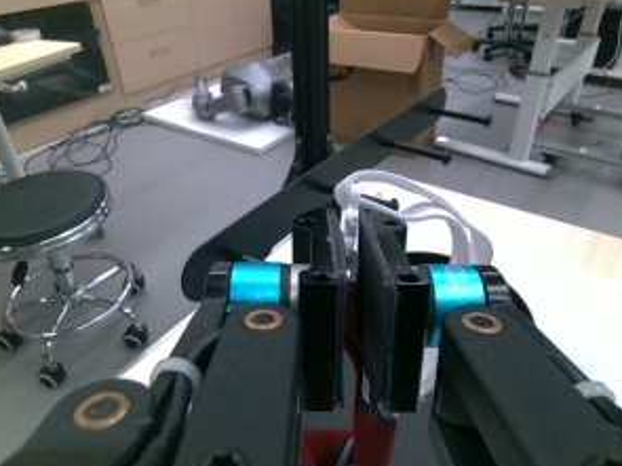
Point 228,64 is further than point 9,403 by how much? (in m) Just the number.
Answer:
2.03
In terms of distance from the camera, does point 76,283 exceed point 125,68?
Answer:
Nope
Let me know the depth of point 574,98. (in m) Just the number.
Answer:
2.31
